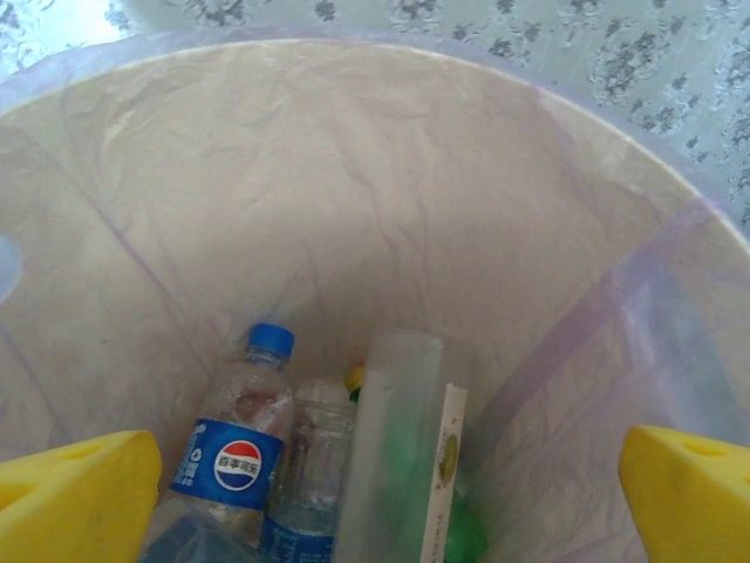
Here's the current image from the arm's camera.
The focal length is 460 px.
If a marble started at the Pepsi bottle near x=240, y=452 and rolled straight toward the right edge of the photo, would it cross the photo's centre line? yes
Slicing the image top to bottom at a point between the tall bottle near x=399, y=434 and the Pepsi bottle near x=240, y=452, would the Pepsi bottle near x=240, y=452 be in the left or right half? left
